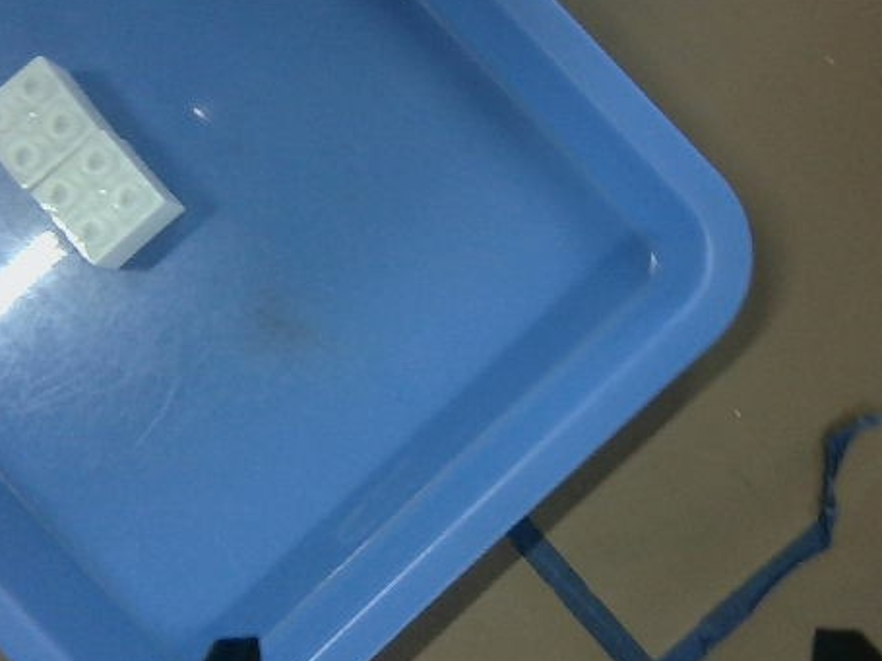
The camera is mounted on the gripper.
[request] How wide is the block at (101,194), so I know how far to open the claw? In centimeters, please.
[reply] Something like 3.6 centimeters.
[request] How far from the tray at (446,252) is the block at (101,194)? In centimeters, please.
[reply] About 12.0 centimeters, straight-line.
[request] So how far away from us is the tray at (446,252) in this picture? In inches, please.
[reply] 12.6 inches from the camera.
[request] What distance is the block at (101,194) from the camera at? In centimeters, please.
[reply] It's about 30.8 centimeters away.
